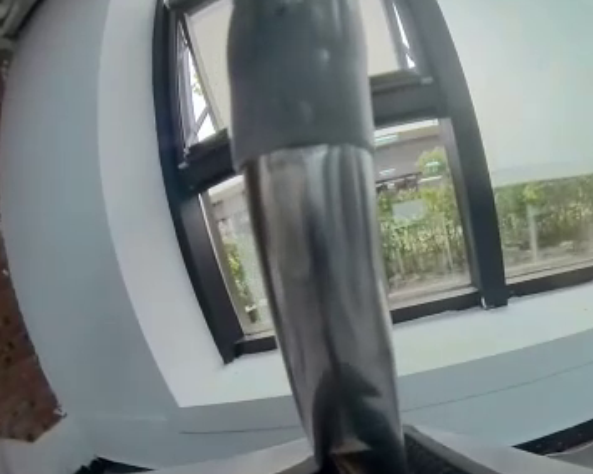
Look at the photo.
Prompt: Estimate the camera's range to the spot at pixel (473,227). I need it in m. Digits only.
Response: 0.564

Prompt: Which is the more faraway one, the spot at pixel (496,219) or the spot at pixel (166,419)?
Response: spot at pixel (166,419)

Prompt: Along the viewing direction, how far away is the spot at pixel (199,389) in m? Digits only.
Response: 0.697

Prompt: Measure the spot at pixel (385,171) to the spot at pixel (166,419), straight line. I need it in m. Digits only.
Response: 1.014

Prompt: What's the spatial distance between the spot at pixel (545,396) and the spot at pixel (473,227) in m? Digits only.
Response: 0.468

